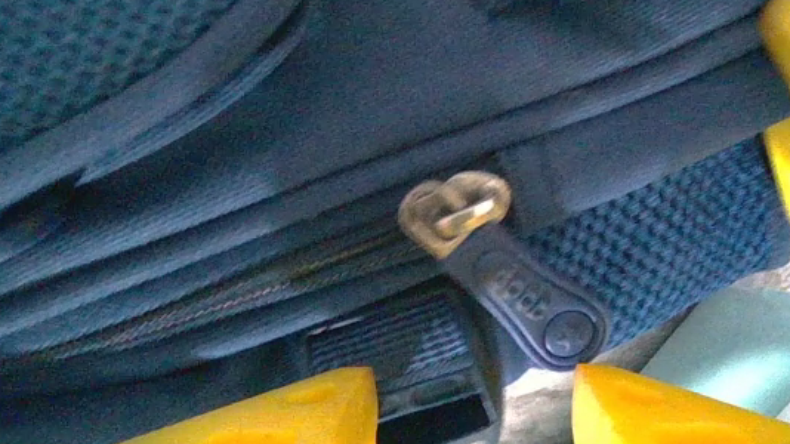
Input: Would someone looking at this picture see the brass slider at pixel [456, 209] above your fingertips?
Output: Yes.
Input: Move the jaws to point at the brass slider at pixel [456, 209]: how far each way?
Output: Shift it 0.2 centimeters to the left and 2.7 centimeters up.
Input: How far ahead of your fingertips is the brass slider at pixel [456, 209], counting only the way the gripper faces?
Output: Roughly 1.3 centimeters.
